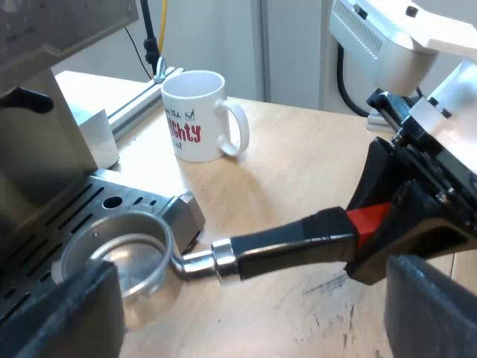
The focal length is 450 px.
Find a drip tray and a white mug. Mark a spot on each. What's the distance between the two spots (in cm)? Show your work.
Drip tray: pixel (100, 197), depth ≈ 45.4 cm
White mug: pixel (197, 106), depth ≈ 54.2 cm
Offset in the image plane ≈ 13.9 cm
Depth offset = 54.2 − 45.4 = 8.8 cm
Total distance = √(offset in the image plane² + depth offset²) = √(13.9² + 8.8²) = 16.5 cm
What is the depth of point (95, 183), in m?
0.472
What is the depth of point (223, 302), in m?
0.410
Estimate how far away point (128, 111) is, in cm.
65.9
